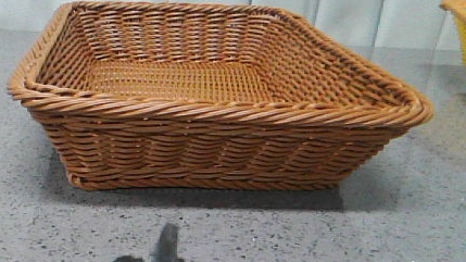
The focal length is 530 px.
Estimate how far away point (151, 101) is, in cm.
27.4
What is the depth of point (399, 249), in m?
0.284
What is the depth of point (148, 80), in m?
0.509
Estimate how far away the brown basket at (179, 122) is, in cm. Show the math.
True size ≈ 23.2 cm
Edge pixels: (13, 96), (423, 96)
Size in pixels = 423 - 13 = 410 px
Distance from the camera = focal length × true size / size in pixels = 530 × 23.2 / 410 = 30.0 cm
